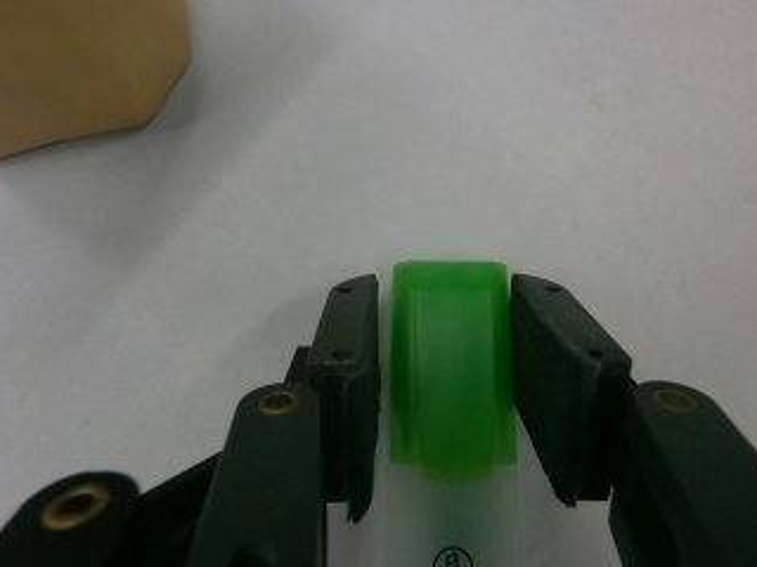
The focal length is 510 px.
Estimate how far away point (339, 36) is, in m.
0.14
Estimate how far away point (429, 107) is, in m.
0.13
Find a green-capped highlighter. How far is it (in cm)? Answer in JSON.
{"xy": [453, 476], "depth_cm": 8.2}
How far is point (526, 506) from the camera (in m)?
0.10
